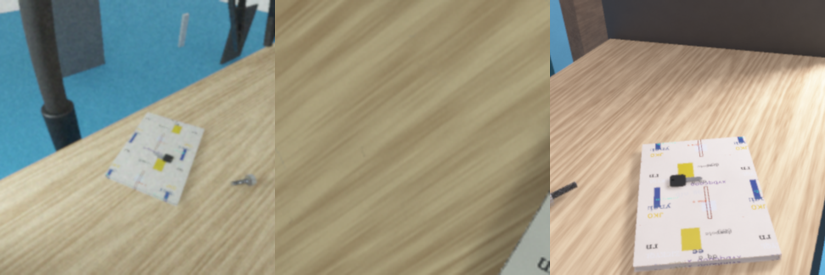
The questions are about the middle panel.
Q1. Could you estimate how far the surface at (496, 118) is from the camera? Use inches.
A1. 14.4 inches or so.

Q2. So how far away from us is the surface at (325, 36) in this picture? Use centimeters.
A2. Estimated at 37.5 centimeters.

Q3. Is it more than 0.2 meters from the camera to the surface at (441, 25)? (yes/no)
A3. yes

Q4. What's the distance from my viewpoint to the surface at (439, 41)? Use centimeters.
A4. Maybe 36.2 centimeters.

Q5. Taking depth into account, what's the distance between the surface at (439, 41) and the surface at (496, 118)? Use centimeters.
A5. They're about 4.6 centimeters apart.

